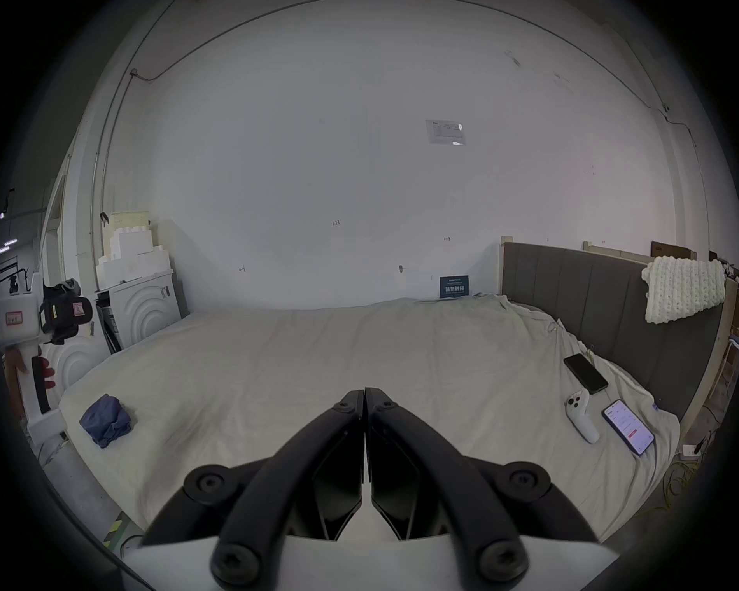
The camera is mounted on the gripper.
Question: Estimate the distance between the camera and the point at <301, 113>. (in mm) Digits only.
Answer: 987

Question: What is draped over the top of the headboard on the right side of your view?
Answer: It is a cream-coloured, chunky knitted cloth.

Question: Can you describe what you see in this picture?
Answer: I see my black gripper over a bed with a pale sheet against a white wall, with a few small items on the bed, a grey headboard on the right and white appliances on the left.

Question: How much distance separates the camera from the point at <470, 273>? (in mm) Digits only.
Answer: 1199

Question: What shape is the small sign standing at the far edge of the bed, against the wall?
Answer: Rectangular.

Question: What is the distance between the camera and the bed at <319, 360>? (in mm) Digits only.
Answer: 655

